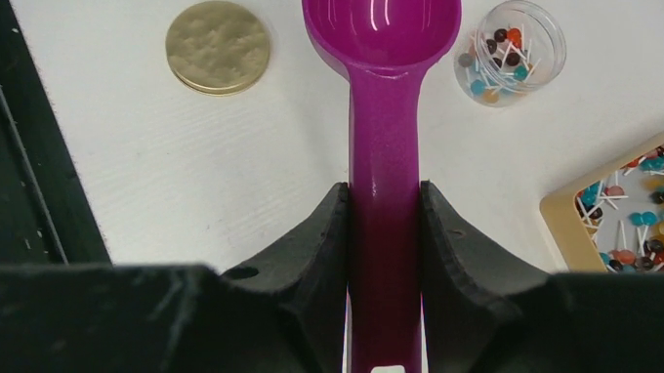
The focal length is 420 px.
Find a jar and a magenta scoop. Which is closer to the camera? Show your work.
Jar: at (512, 58), depth: about 41.3 cm
Magenta scoop: at (382, 1), depth: about 15.6 cm
Depths: 15.6 < 41.3
Answer: magenta scoop
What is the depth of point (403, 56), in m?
0.150
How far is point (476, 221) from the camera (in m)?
0.382
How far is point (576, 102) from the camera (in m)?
0.439
